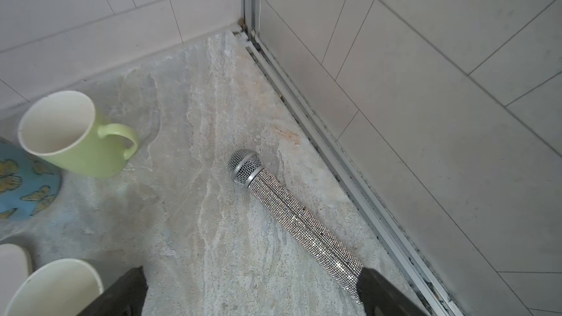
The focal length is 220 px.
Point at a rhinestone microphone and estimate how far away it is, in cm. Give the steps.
Pixel: (249, 173)
Endpoints: (290, 233), (310, 212)
Span in the image = √((310 - 290)² + (233 - 212)²) = 29 px
Physical span ≈ 3.5 cm
Depth = focal length · physical span / span in the image = 220 · 3.5 / 29 = 26.6 cm
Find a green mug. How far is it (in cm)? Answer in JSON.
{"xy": [65, 132], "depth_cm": 28.8}
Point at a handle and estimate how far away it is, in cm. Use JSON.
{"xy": [113, 129], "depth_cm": 26.2}
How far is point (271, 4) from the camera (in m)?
0.404
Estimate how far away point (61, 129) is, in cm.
28.3
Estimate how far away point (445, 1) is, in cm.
17.5
